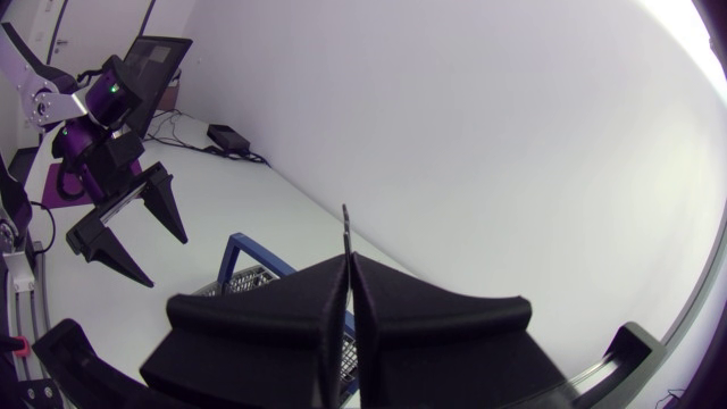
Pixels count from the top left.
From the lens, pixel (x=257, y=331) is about 0.036 metres away.
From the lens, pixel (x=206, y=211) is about 0.608 metres away.
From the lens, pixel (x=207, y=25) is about 1.432 metres away.
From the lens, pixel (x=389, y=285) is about 0.066 metres away.
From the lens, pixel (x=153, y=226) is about 0.457 metres away.
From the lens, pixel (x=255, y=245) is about 0.265 metres away.
